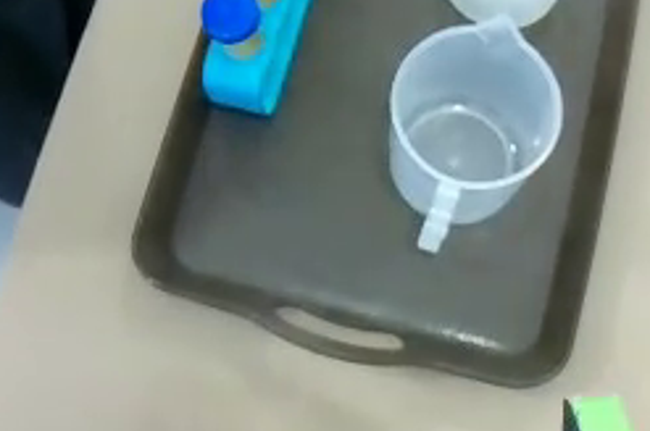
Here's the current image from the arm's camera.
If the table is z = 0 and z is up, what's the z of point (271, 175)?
Its height is 0.0 centimetres.
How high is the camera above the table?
It's 61.9 centimetres up.
